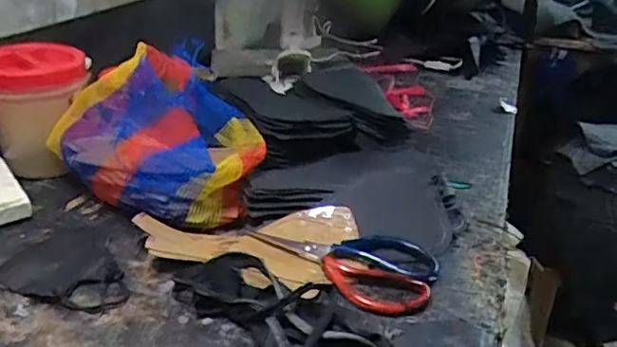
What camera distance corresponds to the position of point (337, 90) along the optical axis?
77.7 centimetres

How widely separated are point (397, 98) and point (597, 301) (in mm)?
712

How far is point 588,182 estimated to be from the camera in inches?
46.75

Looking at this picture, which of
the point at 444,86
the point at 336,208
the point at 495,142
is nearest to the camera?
the point at 336,208

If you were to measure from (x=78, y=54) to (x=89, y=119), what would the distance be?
87mm

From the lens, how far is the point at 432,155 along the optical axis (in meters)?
0.772

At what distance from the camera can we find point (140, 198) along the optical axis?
60.3cm

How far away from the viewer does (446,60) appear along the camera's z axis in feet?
3.994

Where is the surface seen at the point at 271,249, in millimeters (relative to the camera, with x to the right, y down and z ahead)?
(-36, 76, 560)

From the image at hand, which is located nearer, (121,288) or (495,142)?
(121,288)

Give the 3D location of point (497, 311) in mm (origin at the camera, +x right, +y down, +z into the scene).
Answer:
(169, 123, 504)

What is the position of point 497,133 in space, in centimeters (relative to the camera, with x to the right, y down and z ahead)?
(29.3, -6.3, 87.6)

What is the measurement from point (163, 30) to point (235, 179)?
64.6 cm

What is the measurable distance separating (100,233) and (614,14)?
4.994 ft

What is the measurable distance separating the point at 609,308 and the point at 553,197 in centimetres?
31.7

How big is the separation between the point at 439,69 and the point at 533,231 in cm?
39.6

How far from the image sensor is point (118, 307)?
1.626 feet

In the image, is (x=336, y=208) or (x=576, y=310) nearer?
(x=336, y=208)

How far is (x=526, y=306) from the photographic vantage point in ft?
4.276

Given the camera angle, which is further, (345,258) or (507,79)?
(507,79)

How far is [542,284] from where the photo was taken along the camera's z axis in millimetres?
1275

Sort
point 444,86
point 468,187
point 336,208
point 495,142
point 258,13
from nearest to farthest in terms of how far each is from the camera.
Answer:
point 336,208, point 468,187, point 495,142, point 444,86, point 258,13

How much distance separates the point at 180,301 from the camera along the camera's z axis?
505 mm
